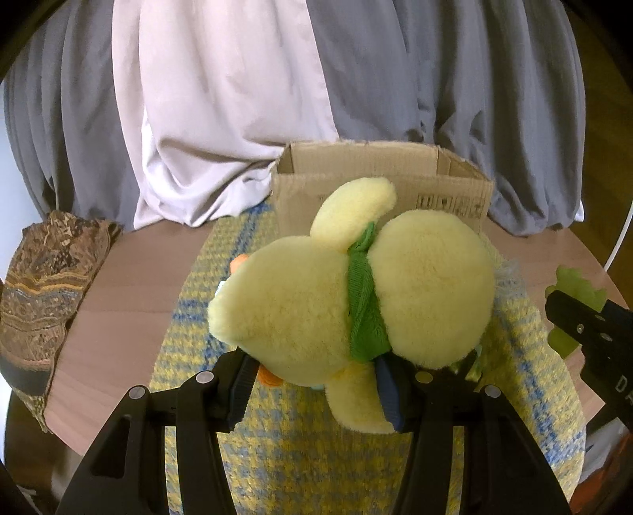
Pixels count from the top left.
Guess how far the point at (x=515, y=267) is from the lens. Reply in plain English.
The point at (x=515, y=267) has a depth from the camera of 31.5 centimeters.
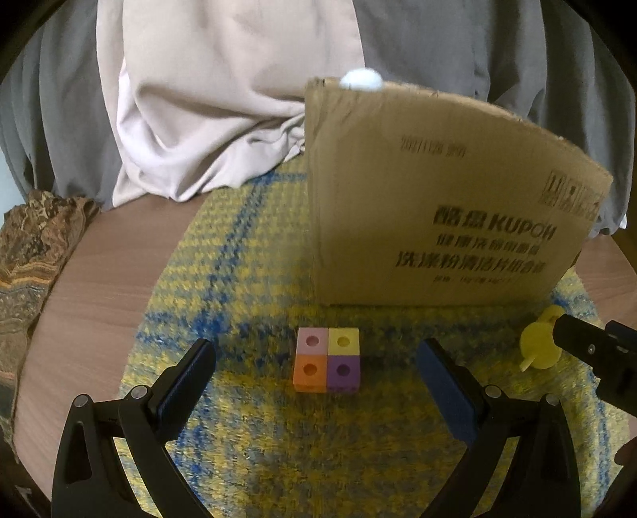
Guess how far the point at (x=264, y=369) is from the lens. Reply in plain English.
The point at (x=264, y=369) has a depth from the camera of 15.7 centimeters.
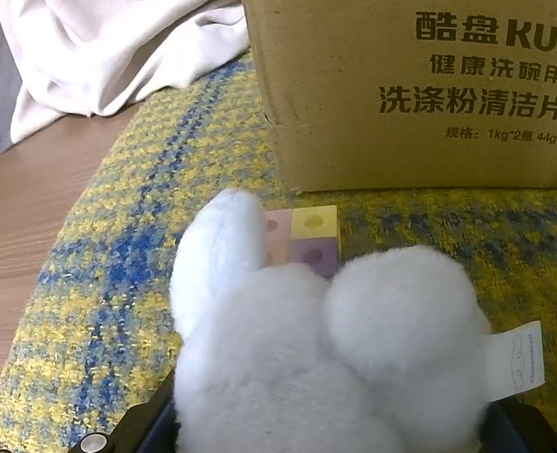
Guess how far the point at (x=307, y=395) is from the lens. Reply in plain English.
The point at (x=307, y=395) has a depth from the camera of 7.2 centimeters.
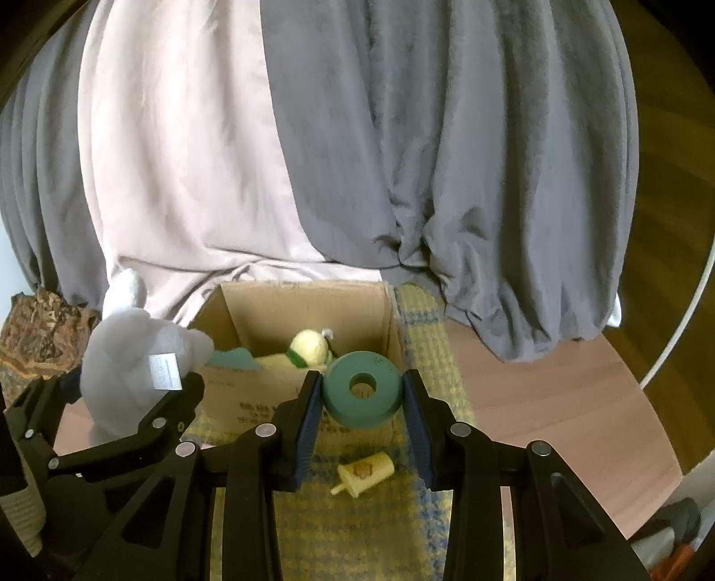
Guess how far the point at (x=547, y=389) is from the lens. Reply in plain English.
The point at (x=547, y=389) has a depth from the camera of 37.7 centimeters.
